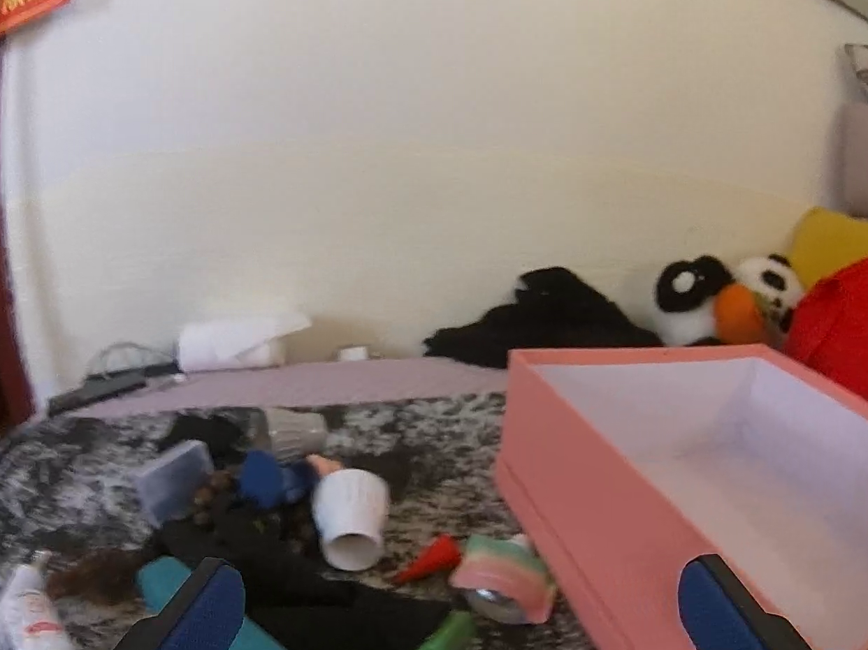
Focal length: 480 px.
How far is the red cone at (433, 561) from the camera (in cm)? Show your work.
Real size: about 4.8 cm
Edge pixels: (408, 582), (459, 540)
Apparent size = sqrt((459 - 408)^2 + (582 - 540)^2) = 66 px
Distance = focal length * real size / apparent size = 480 * 4.8 / 66 = 34.9 cm
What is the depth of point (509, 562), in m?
0.33
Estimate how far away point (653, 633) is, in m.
0.22
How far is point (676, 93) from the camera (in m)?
0.71
